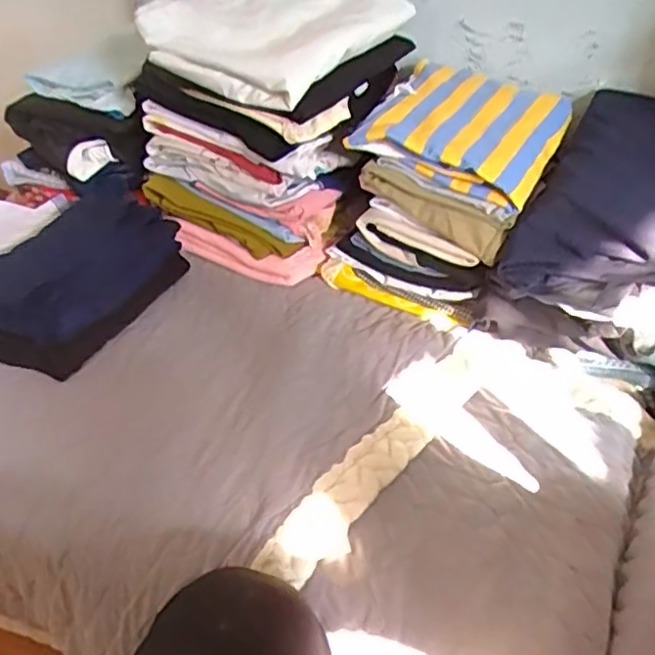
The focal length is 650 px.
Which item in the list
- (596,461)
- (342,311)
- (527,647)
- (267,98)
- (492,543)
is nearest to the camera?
(527,647)

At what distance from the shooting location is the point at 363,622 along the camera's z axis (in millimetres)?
511

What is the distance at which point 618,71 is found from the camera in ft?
2.619

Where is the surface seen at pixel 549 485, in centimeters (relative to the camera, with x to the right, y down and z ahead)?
(20.4, 14.5, 60.5)

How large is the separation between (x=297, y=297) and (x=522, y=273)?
0.261 meters

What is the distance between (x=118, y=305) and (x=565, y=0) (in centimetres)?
64.2

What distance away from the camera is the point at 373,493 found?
0.587 m

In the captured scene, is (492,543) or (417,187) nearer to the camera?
(492,543)

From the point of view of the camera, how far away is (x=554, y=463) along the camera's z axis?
631 millimetres

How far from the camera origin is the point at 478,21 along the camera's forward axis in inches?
33.11

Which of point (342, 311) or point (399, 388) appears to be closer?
point (399, 388)

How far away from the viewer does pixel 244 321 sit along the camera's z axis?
770 mm

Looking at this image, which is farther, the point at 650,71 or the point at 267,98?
the point at 650,71

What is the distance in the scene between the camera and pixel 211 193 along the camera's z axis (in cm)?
82.1

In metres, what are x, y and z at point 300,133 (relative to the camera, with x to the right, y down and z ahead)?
(-0.030, -0.212, 0.707)

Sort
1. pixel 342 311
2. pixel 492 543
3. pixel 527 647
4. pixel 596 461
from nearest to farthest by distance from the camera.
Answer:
pixel 527 647, pixel 492 543, pixel 596 461, pixel 342 311

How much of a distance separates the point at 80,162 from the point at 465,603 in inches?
28.94

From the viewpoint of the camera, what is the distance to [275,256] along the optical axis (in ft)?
2.604

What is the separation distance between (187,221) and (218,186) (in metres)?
0.062

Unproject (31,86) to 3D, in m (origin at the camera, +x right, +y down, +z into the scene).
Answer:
(-0.451, -0.367, 0.969)

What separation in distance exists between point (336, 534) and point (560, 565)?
0.617ft

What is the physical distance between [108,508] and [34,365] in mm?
222

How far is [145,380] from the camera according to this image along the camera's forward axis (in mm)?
691
